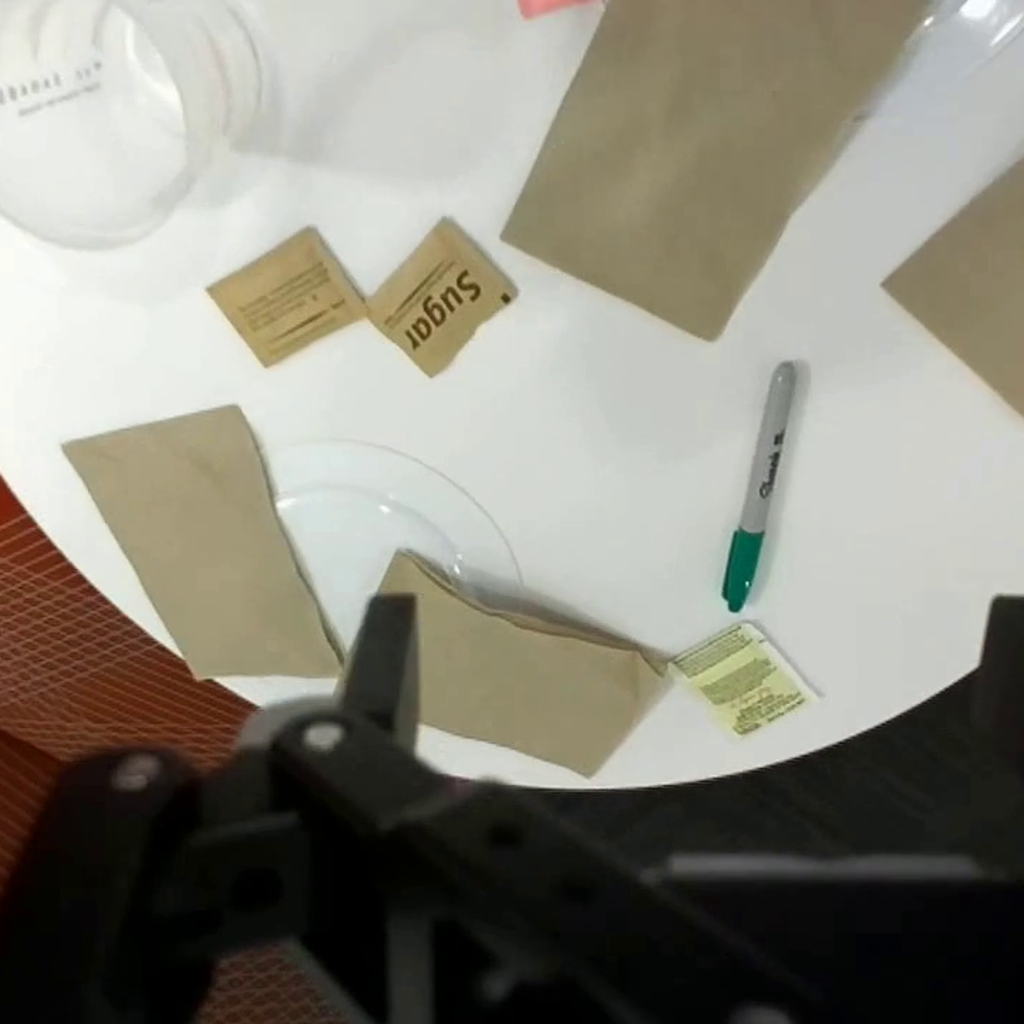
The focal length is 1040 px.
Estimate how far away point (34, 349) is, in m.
0.524
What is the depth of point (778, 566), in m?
0.525
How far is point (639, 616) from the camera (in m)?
0.552
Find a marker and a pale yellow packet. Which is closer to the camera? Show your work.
Marker: at (761, 482), depth ≈ 49.2 cm
Pale yellow packet: at (741, 677), depth ≈ 56.0 cm
Compare the depths: 49.2 < 56.0
Closer to the camera: marker
